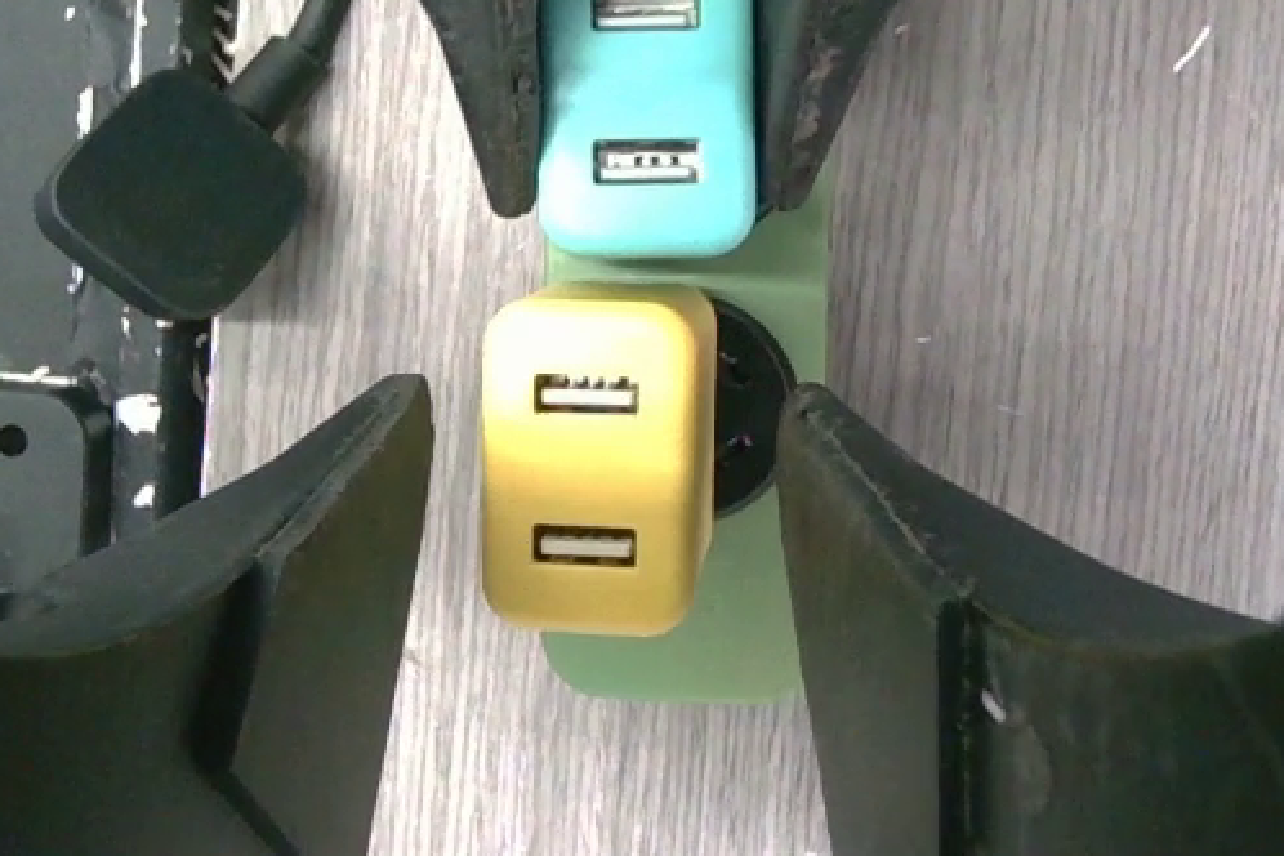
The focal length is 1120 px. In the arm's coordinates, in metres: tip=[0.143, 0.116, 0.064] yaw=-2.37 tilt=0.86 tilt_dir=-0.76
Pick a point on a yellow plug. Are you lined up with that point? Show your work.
Yellow plug: pixel (596, 351)
Spot straight below the gripper: (595, 404)
Gap right in the image ≈ 0.002 m
Gap up in the image ≈ 0.009 m
Image right, in the arm's axes = (cos(yaw), sin(yaw)) = (cos(-2.37), sin(-2.37)) = (-0.717, -0.697)
Image up, in the arm's axes = (-sin(yaw), cos(yaw)) = (0.697, -0.717)
Move = gap right × image right + gap up × image up = 0.002 × (-0.717, -0.697) + 0.009 × (0.697, -0.717) = (0.005, -0.008) m
Target = tip + move = (0.143, 0.116) + (0.005, -0.008) = (0.148, 0.108) m
Length of the move = √(0.005² + (-0.008)²) = 0.009 m
Lined up (within 0.02 m)? 0.009 < 0.02, so yes
